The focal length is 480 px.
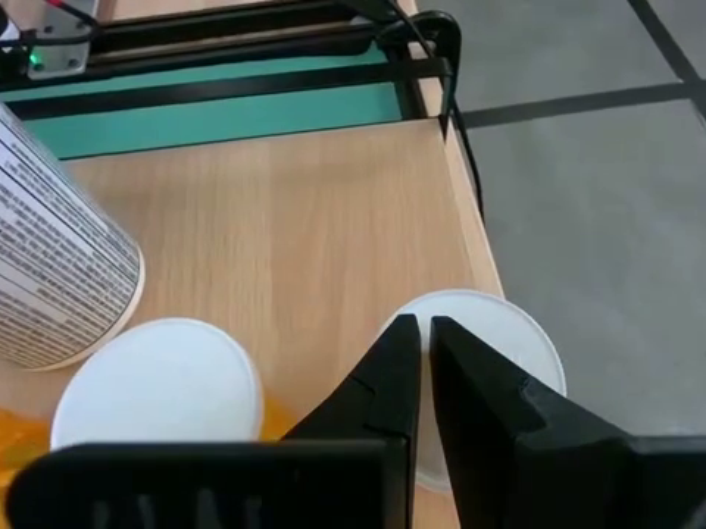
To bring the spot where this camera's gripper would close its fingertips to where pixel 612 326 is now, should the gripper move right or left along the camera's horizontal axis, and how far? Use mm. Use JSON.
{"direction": "right", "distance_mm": 645}

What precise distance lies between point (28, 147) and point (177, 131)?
12.34 inches

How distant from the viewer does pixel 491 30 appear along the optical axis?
68.27 inches

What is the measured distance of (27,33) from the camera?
1.553ft

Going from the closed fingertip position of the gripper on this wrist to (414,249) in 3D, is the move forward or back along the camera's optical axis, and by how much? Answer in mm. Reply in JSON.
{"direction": "forward", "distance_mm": 90}

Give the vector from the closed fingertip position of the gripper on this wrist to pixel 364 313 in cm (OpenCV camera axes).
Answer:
(-1.4, 0.1, 7.9)

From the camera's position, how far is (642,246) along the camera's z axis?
4.178ft

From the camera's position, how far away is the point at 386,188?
21.4cm

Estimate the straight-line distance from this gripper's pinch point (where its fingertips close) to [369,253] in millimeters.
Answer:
95

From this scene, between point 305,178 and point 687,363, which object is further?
point 687,363

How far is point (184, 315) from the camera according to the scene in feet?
0.639

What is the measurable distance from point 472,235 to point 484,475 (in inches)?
5.79

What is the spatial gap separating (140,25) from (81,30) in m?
0.053

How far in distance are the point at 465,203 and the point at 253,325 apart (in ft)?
0.344

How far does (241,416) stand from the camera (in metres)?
0.108

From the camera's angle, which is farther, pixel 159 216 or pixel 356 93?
pixel 356 93

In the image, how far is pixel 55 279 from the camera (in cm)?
15.7

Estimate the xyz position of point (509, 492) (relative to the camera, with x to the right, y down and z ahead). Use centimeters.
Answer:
(2.0, 2.9, 5.9)

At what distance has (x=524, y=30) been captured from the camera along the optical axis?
172.2cm

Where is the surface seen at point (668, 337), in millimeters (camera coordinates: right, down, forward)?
(799, 185, 1150)

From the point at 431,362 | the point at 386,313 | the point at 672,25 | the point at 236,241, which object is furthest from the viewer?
the point at 672,25

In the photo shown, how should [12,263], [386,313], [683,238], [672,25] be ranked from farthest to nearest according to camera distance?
[672,25], [683,238], [386,313], [12,263]

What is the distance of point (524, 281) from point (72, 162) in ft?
3.874

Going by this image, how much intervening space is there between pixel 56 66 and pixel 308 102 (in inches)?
9.40

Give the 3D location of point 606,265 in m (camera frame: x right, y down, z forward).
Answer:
(0.692, 0.002, 1.254)

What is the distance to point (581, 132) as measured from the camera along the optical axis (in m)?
1.473

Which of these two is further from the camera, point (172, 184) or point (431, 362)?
point (172, 184)
